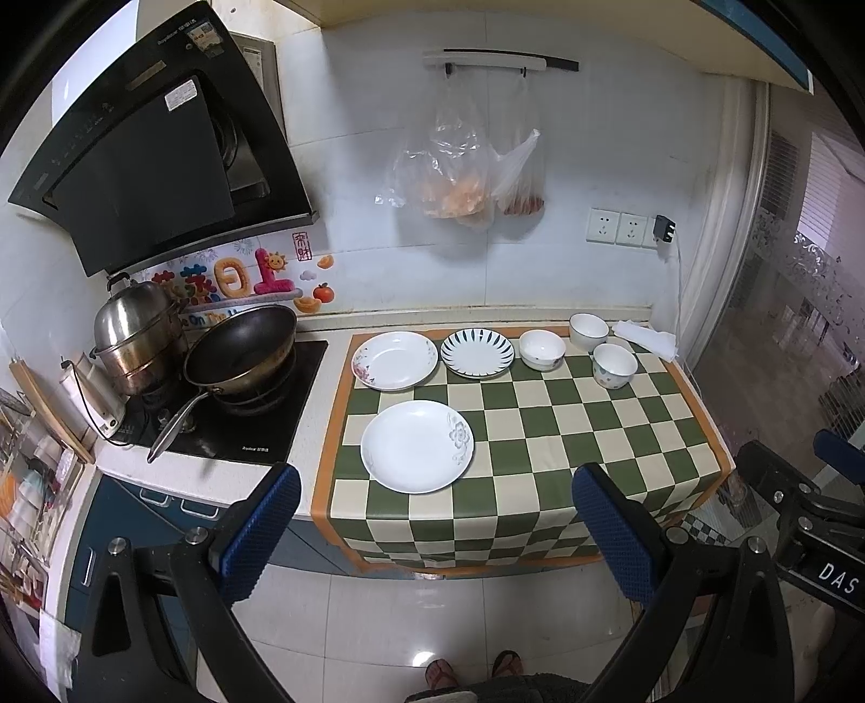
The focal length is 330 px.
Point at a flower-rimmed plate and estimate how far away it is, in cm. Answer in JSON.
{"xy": [395, 360], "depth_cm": 82.6}
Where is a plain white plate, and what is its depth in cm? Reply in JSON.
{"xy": [417, 446], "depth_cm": 63.4}
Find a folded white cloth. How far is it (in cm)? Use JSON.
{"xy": [646, 338], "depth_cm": 81.1}
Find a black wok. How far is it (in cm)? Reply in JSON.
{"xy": [241, 352], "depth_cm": 77.0}
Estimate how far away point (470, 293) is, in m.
0.89
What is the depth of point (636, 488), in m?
0.52
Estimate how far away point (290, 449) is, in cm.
63.5
